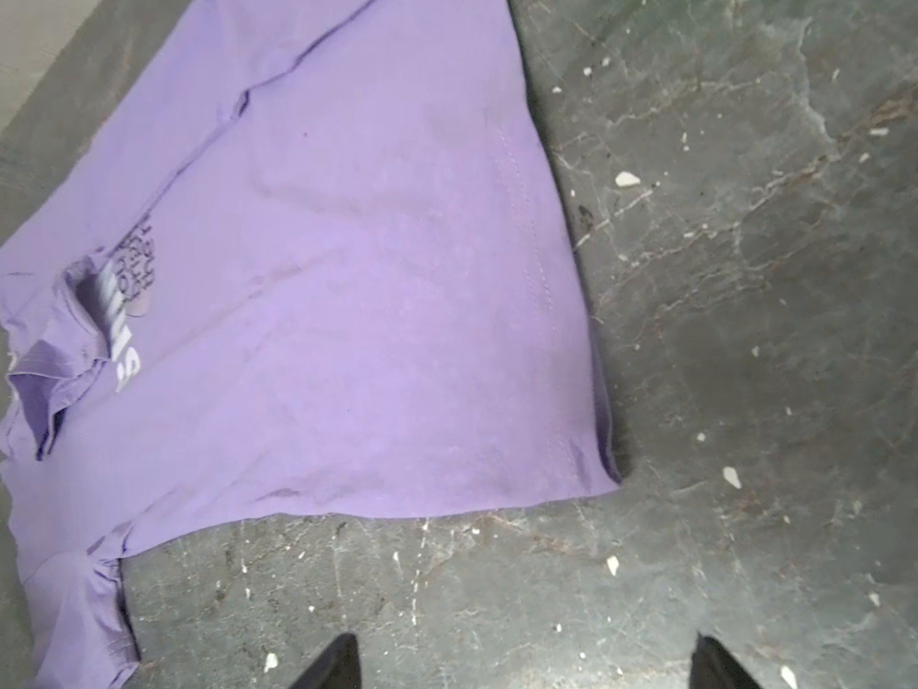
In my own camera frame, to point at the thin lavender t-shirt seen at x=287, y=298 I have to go up.
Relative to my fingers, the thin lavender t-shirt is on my left.
